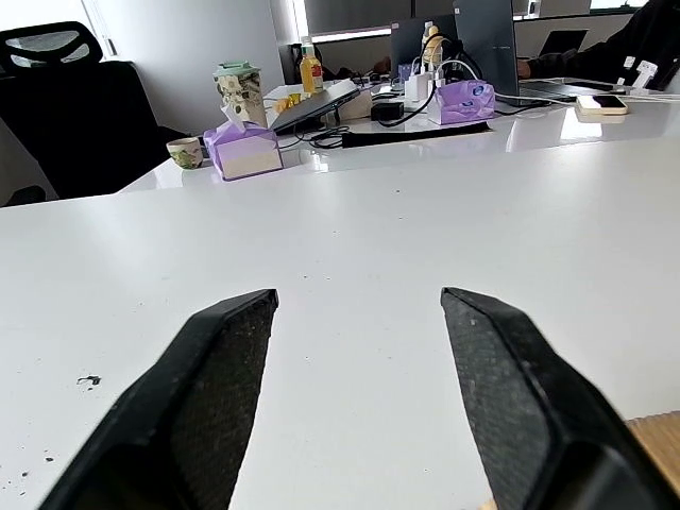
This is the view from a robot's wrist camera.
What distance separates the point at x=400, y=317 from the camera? It's roughly 24.0 centimeters from the lens.
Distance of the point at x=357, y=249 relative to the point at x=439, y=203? About 14.7 centimeters.
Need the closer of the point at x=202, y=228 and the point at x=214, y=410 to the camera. The point at x=214, y=410 is in front.
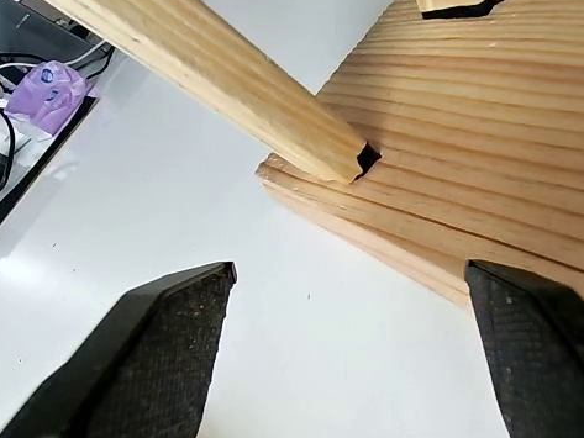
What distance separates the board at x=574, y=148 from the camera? It's roughly 12.0 centimeters from the lens.
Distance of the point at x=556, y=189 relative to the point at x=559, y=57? About 7.0 centimeters.
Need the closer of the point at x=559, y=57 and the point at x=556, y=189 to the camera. The point at x=556, y=189 is in front.
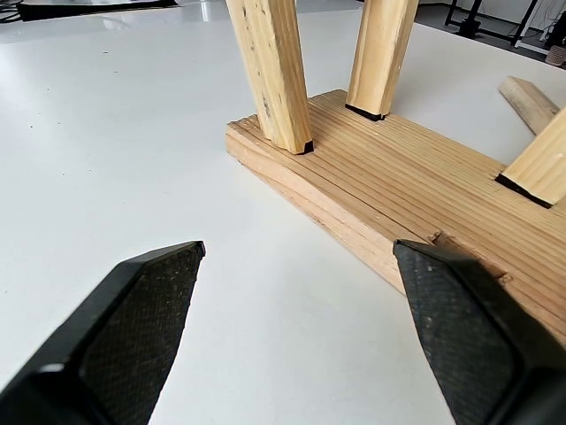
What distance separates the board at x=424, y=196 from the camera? It's roughly 17.8 centimeters from the lens.
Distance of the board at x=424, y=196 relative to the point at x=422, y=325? About 12.2 centimeters.
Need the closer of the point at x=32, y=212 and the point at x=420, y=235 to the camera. The point at x=420, y=235 is in front.
